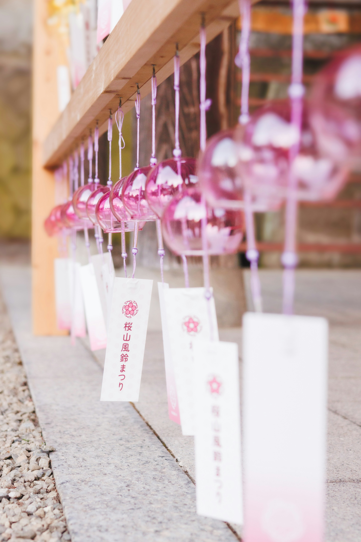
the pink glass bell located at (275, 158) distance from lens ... 607 mm.
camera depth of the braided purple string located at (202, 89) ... 790 mm.
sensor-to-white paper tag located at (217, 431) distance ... 713 mm.
